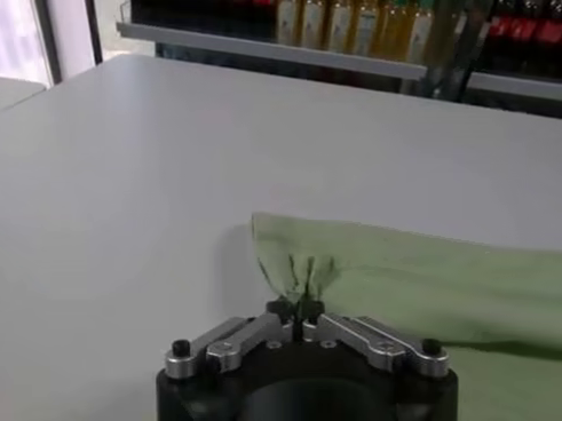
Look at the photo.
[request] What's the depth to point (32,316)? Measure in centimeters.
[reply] ~20.3 centimeters
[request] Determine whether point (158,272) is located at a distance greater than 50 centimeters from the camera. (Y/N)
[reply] N
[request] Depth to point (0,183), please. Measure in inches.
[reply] ~11.4 inches
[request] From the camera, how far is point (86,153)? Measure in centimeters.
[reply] ~33.3 centimeters
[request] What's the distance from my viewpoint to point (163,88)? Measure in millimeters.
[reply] ~460 millimeters
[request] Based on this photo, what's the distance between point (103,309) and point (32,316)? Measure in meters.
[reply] ~0.037 meters
